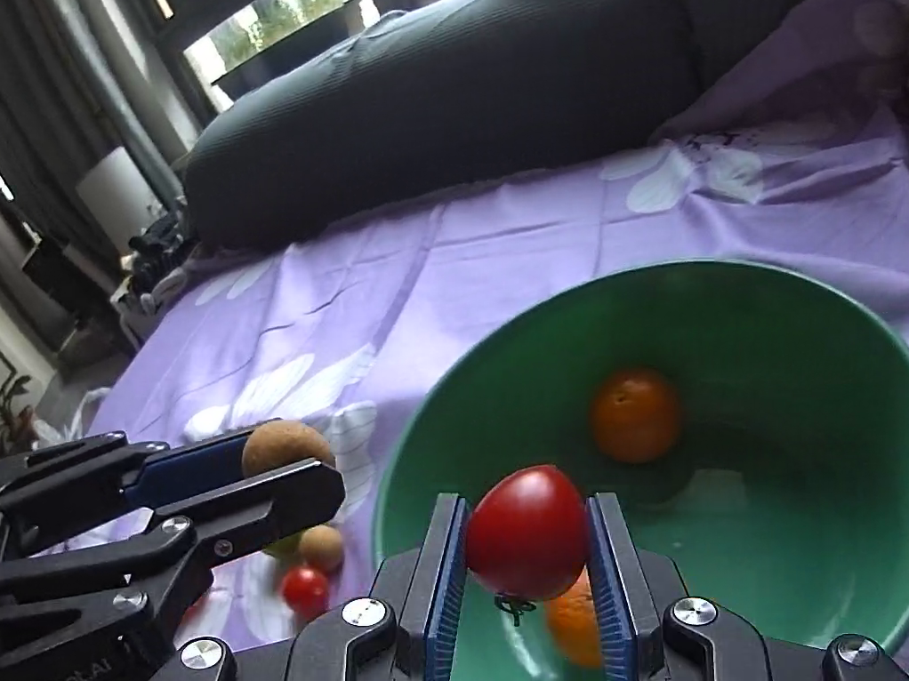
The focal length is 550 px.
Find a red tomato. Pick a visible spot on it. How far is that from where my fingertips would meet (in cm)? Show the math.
Where the fingertips would meet: pixel (531, 520), depth ≈ 12.9 cm
Red tomato: pixel (526, 538), depth ≈ 10.7 cm
Ahead = object depth − fingertip depth = 10.7 − 12.9 = -2.2 cm
Right of the fingertips ≈ -0.1 cm
Down from the fingertips ≈ -0.2 cm
Straight-line distance = √(ahead² + right² + down²) = √((-2.2)² + (-0.1)² + (-0.2)²) = 2.2 cm
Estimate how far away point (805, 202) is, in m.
0.341
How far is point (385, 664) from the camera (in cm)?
7.0
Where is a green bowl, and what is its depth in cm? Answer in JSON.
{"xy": [803, 494], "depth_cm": 20.8}
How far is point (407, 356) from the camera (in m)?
0.365
